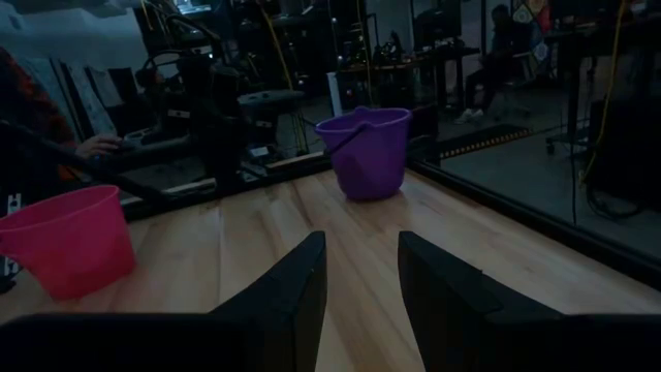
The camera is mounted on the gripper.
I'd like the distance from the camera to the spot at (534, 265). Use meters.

0.346

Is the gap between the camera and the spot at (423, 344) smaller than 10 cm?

Yes.

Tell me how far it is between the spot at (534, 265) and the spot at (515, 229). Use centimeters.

7.5

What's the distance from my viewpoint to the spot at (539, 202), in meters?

2.223

